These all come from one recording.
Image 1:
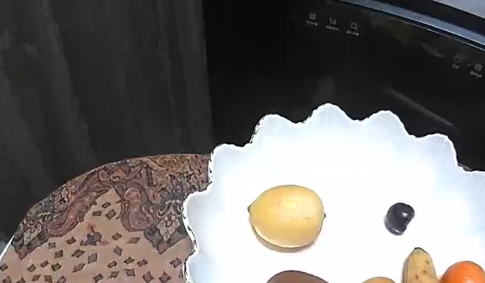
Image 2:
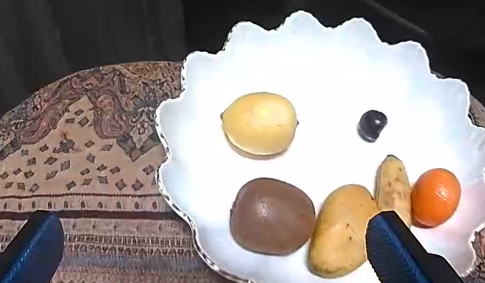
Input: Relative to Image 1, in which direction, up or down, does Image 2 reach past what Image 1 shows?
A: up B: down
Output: B
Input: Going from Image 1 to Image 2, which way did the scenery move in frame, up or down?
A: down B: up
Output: B
